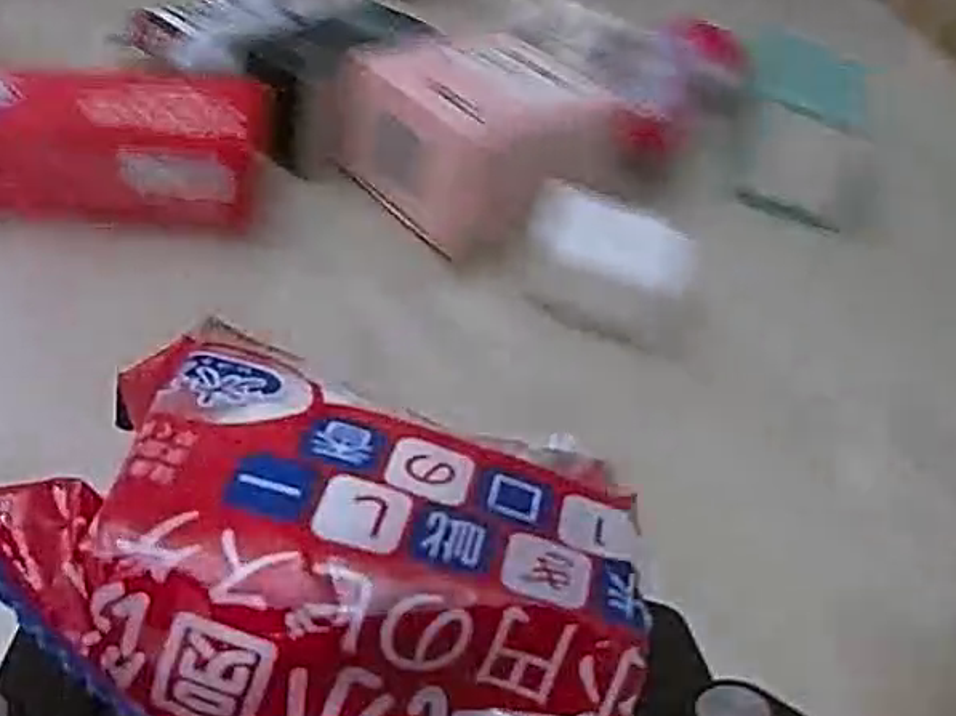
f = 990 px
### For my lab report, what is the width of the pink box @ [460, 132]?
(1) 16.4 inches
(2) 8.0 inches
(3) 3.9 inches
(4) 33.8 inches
(3) 3.9 inches

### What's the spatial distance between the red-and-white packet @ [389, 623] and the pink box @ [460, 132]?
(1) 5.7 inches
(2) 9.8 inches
(2) 9.8 inches

